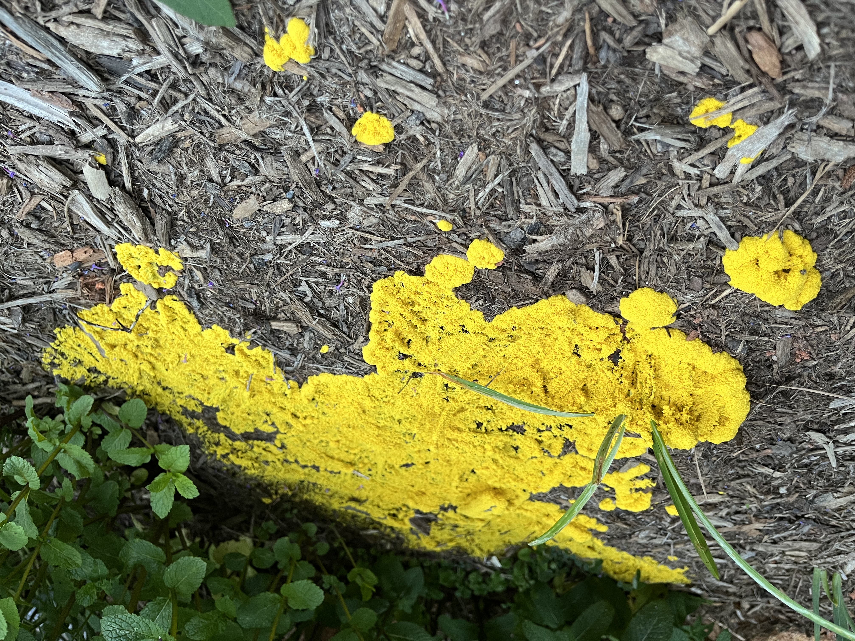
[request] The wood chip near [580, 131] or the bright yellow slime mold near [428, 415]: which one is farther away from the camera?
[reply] the bright yellow slime mold
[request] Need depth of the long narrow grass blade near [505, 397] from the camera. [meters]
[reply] 0.444m
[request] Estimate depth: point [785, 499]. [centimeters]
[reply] 52.8cm
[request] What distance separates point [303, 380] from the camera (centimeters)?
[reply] 52.6cm
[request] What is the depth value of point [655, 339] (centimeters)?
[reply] 45.1cm
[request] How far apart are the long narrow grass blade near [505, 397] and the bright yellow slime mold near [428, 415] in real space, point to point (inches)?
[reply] 3.6in
